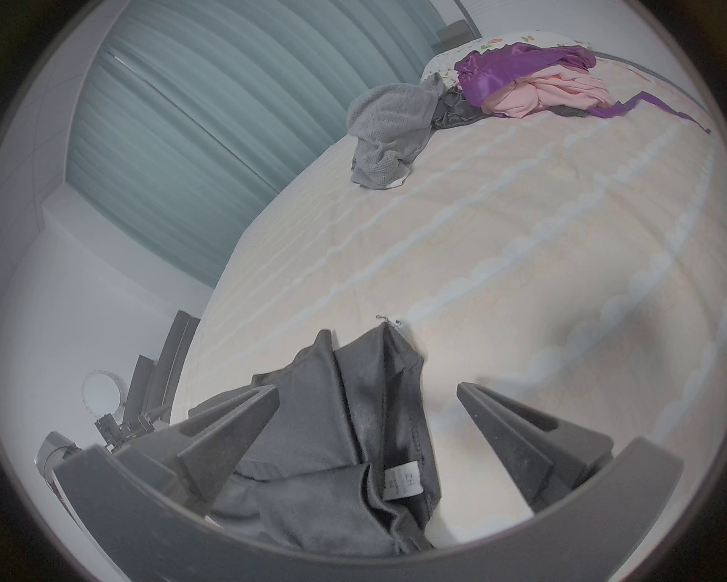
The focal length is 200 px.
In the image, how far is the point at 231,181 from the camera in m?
1.258

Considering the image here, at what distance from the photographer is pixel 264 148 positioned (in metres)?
1.122

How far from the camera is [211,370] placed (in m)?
0.394

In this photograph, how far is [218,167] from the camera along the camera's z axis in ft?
3.761

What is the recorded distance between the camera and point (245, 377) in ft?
0.879

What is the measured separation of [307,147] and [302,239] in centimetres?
123.1

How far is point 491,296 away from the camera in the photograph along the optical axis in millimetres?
120

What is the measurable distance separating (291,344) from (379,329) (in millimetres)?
139

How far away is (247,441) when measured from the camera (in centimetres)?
6.1

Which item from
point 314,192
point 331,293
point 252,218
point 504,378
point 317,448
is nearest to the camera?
point 504,378

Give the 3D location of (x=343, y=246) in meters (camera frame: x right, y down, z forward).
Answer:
(-0.027, -0.062, 0.266)

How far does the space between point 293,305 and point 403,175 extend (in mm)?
249

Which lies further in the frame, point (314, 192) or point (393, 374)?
point (314, 192)

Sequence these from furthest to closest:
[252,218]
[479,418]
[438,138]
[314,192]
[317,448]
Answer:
[252,218]
[314,192]
[438,138]
[317,448]
[479,418]

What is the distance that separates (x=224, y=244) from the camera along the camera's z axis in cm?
170.0

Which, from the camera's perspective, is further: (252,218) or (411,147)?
(252,218)

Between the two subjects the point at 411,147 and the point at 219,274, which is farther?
the point at 219,274

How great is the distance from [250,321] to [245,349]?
0.211 feet

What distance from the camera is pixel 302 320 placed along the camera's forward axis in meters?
0.241

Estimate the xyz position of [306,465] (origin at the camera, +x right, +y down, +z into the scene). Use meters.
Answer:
(-0.045, 0.138, 0.122)

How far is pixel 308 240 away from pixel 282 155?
4.260 ft

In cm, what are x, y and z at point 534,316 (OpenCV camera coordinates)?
(10.6, 1.6, 9.7)

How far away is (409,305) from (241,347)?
1.087ft
